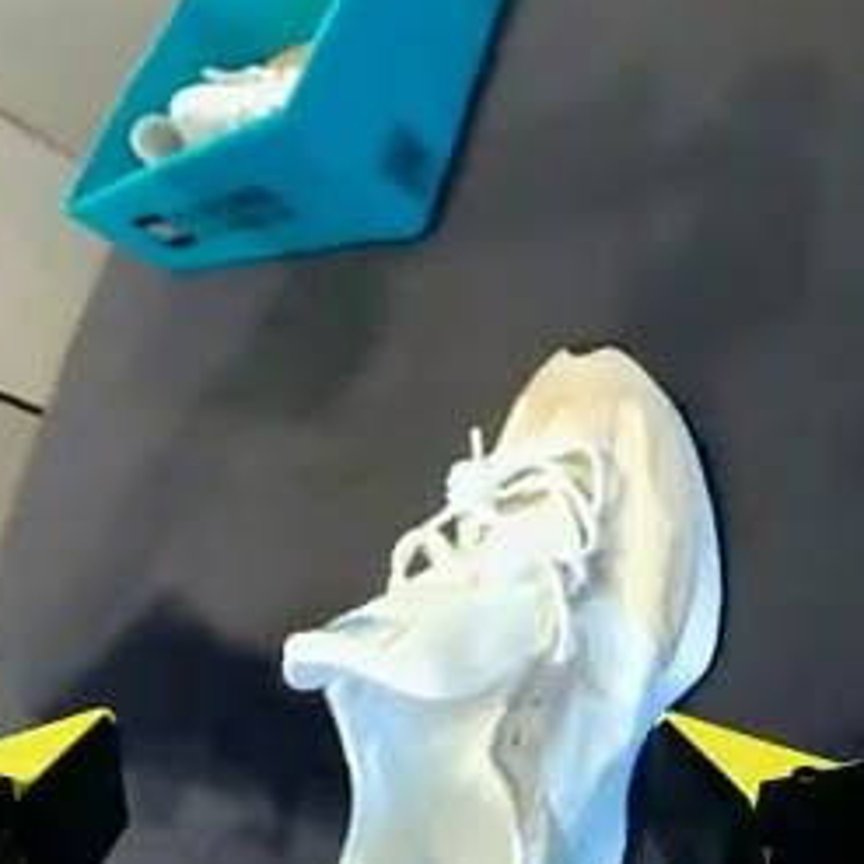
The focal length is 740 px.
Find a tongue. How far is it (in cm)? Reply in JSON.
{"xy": [428, 638], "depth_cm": 20.9}
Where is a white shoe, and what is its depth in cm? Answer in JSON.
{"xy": [543, 613], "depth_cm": 24.0}
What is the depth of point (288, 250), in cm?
59.0
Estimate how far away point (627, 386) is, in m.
0.30
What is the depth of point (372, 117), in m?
0.45
